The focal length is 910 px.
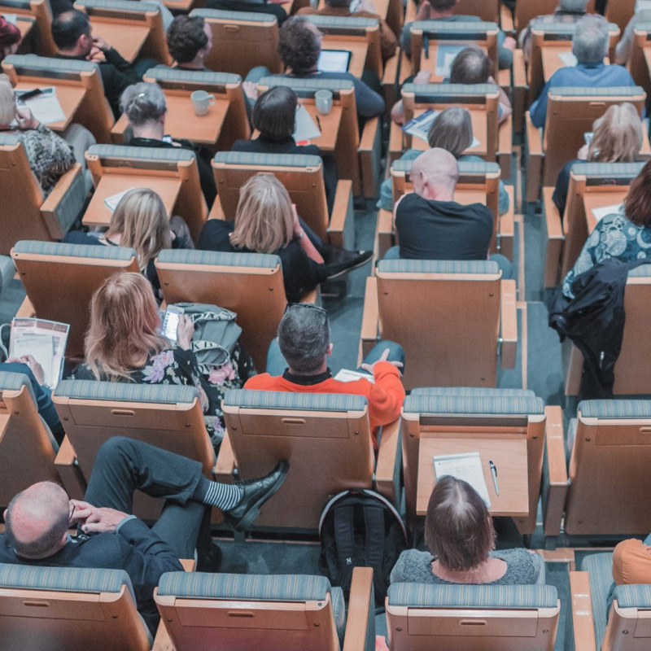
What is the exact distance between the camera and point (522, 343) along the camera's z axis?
162 inches

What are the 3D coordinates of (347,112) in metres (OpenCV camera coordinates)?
(0.11, -1.06, 4.57)

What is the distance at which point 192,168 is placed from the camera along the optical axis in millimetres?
3965

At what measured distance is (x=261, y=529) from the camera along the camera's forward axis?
10.8 feet

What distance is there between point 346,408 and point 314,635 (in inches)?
26.8

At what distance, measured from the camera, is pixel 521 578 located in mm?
2408

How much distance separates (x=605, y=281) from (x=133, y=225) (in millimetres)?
1790

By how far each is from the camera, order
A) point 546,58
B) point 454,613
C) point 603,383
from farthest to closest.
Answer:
point 546,58, point 603,383, point 454,613

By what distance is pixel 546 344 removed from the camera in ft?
13.4

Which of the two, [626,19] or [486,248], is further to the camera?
[626,19]

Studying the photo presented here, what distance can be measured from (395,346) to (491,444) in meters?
0.68

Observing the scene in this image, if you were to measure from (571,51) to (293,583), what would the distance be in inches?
147

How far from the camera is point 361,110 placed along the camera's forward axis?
16.0ft

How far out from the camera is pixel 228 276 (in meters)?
3.29

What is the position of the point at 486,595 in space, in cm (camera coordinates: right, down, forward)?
(38, 64, 217)

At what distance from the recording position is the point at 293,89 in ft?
14.9

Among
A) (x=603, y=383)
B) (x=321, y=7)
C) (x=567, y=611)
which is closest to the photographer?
(x=567, y=611)

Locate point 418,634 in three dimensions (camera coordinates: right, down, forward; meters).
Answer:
(0.23, 0.75, 2.23)

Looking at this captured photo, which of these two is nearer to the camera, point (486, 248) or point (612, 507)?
point (612, 507)

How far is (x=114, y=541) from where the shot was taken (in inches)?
99.8

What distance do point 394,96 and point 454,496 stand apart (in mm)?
3594

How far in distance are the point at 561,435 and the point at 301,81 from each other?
237 centimetres
